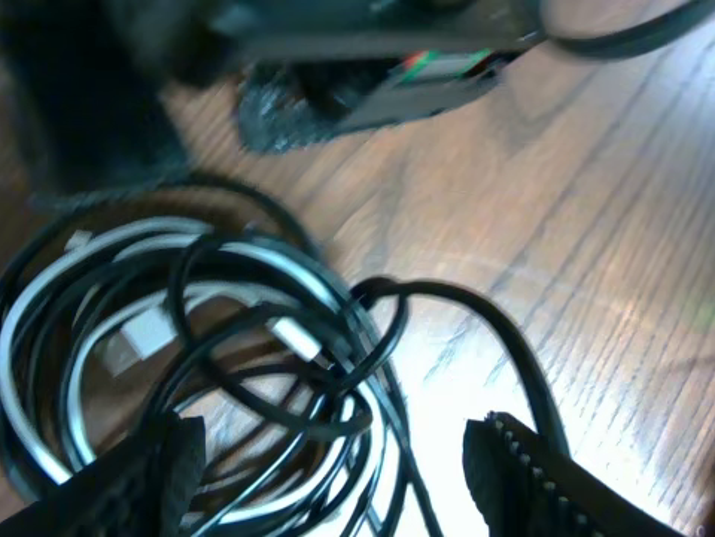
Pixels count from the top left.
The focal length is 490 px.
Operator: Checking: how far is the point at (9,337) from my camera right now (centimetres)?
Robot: Around 14.1 centimetres.
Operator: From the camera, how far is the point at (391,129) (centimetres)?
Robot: Depth: 19.1 centimetres.
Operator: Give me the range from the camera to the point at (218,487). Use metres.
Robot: 0.167 metres from the camera.
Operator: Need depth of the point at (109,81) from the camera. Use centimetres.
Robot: The camera is 6.4 centimetres from the point at (109,81).
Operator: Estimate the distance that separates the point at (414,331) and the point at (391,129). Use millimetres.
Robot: My estimate is 80 millimetres.
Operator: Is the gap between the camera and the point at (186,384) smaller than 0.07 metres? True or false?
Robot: false
